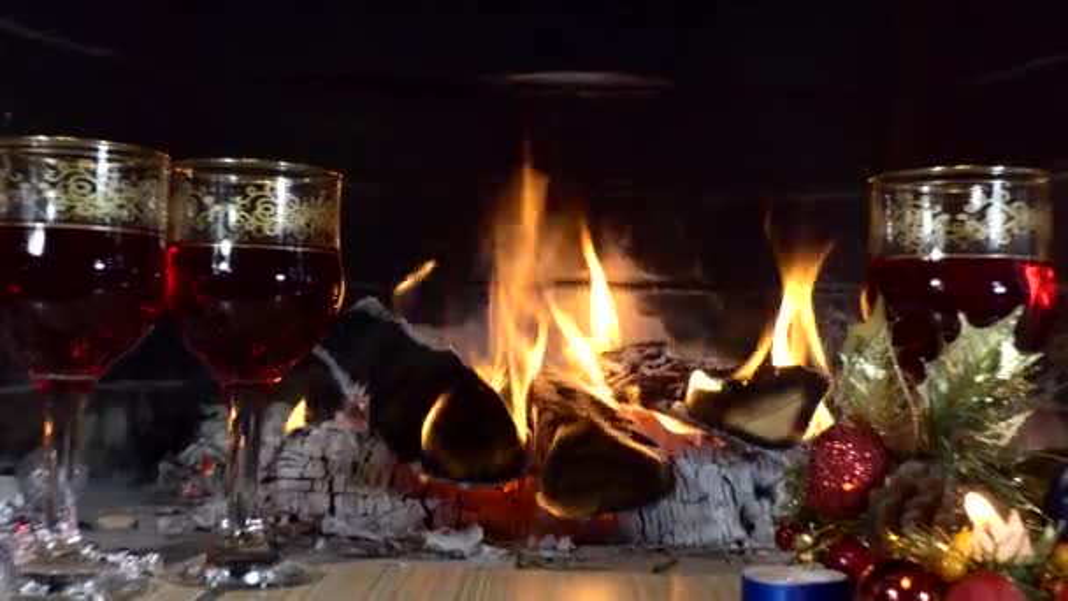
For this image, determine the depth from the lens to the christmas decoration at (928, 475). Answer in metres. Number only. 0.88
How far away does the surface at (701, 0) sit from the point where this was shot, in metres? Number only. 1.37
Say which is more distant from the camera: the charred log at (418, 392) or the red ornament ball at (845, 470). charred log
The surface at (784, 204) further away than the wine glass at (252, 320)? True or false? True
